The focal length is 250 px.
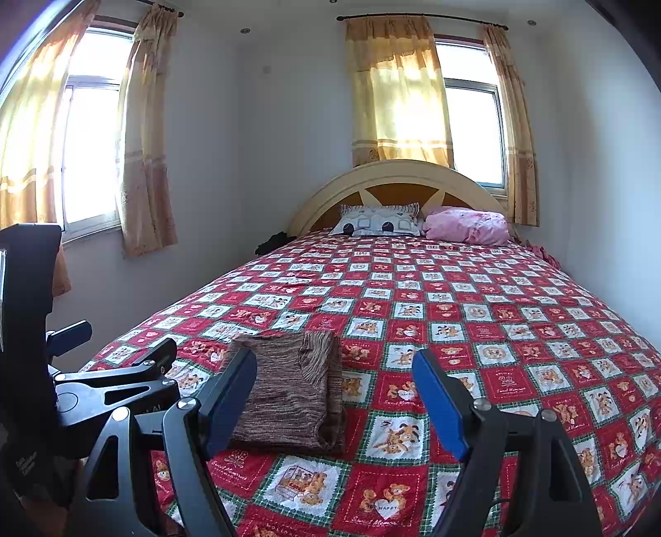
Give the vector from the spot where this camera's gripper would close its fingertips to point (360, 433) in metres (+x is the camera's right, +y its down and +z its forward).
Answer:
(0.036, 0.163, 0.164)

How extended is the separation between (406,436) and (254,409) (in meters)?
0.213

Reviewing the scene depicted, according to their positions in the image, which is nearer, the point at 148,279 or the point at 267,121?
the point at 148,279

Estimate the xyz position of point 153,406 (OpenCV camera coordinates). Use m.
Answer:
(-0.085, 0.059, 0.088)

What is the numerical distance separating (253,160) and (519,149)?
7.446ft

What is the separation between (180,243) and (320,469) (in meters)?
1.722

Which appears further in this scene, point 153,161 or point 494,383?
point 153,161

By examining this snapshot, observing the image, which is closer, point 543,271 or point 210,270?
point 543,271

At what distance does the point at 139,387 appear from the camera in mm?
92

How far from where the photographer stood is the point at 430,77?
1.399 meters

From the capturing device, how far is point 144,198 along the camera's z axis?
1091 millimetres

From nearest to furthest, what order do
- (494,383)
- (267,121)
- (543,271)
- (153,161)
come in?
1. (494,383)
2. (543,271)
3. (153,161)
4. (267,121)

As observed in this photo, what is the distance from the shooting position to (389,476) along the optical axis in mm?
225

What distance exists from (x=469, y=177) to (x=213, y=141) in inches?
82.95

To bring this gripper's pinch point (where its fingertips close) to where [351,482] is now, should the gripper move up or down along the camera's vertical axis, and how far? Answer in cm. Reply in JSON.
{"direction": "down", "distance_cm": 19.0}

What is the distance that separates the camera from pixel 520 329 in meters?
0.482

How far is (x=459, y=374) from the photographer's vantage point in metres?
0.374

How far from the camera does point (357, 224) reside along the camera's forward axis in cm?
167.7

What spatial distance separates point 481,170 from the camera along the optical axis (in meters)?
1.649

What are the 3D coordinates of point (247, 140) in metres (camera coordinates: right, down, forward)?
(-0.791, -1.326, 1.991)

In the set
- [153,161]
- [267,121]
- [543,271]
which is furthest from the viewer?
[267,121]

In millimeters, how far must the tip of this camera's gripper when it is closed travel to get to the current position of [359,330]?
436

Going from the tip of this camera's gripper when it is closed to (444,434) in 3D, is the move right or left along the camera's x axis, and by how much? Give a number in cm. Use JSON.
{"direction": "right", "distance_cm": 4.3}

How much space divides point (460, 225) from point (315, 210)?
3.731ft

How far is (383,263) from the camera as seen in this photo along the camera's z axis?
3.374ft

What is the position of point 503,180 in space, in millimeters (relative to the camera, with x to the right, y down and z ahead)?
(1397, -844, 1602)

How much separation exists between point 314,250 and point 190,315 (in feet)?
2.616
